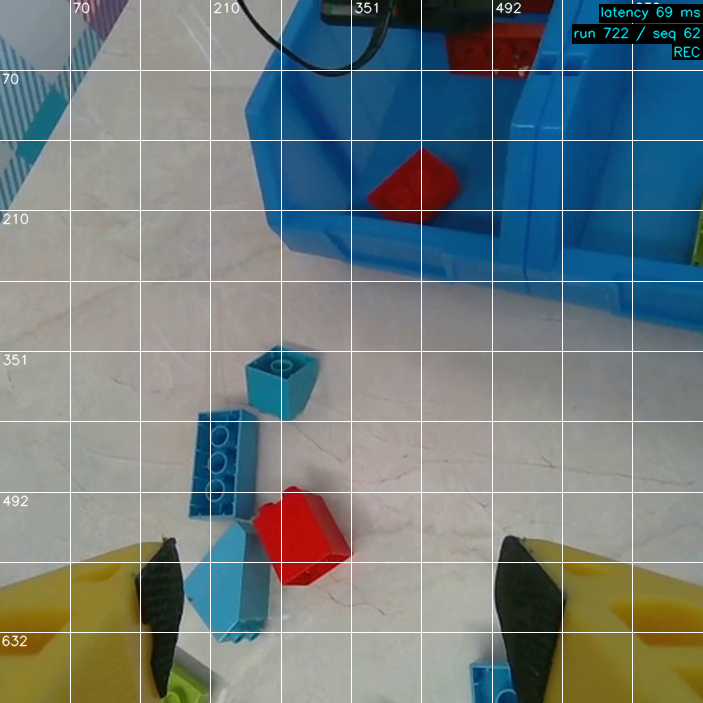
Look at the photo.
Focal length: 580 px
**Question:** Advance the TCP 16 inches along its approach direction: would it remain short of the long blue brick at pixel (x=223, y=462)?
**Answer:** No

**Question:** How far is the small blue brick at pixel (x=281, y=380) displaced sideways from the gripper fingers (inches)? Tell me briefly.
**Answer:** 1.2 inches left to line up with the small blue brick at pixel (x=281, y=380).

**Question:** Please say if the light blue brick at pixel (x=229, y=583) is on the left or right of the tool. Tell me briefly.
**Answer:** The light blue brick at pixel (x=229, y=583)? left.

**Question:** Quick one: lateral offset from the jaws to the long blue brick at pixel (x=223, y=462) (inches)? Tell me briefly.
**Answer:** It's 2.6 inches left.

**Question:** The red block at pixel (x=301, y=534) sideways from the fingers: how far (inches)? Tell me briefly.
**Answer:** Looks like 0.6 inches left.

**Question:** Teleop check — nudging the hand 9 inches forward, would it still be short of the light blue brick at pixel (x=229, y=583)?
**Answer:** No

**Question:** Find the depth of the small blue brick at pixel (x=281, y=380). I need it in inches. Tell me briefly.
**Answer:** The camera is 13.0 inches from the small blue brick at pixel (x=281, y=380).

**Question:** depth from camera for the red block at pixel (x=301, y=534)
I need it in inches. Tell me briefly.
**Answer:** The depth is 11.6 inches.

